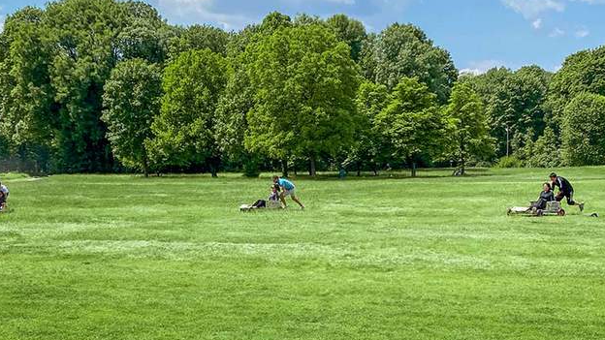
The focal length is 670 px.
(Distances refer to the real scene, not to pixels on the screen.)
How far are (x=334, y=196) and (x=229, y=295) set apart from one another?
25.8m

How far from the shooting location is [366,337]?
972 centimetres

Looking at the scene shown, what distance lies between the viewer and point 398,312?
11.1 metres

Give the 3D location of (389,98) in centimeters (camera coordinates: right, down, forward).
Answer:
(877, -727, 6824)

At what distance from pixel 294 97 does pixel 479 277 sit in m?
48.1

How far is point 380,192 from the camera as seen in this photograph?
39851 millimetres

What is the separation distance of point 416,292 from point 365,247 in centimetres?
568

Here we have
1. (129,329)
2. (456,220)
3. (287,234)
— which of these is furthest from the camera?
(456,220)

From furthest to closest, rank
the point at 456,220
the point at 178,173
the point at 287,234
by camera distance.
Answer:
the point at 178,173 > the point at 456,220 > the point at 287,234

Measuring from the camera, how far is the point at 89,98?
255ft

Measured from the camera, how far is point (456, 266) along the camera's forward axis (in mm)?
15429

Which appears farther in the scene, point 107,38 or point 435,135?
point 107,38

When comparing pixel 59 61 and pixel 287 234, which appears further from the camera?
pixel 59 61

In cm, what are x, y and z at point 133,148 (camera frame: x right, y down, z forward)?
(-1862, -235, 7305)

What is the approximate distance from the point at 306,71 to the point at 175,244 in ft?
143

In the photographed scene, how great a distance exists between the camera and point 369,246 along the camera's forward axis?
18.5 meters

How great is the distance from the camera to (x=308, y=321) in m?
10.6

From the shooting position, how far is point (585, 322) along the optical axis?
10.5 metres

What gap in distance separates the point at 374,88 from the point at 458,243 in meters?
51.8

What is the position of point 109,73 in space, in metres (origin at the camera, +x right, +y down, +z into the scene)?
(-22.46, -11.26, 76.84)

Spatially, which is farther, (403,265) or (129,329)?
(403,265)

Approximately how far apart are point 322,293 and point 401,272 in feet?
9.31

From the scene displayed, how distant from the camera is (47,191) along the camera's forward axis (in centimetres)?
4392
